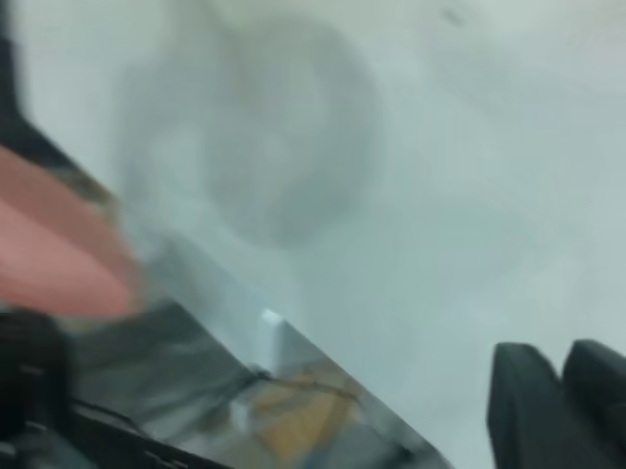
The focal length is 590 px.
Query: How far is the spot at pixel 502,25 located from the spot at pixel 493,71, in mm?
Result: 19 mm
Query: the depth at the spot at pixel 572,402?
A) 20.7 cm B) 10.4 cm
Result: B
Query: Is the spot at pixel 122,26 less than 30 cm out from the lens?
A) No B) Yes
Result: A
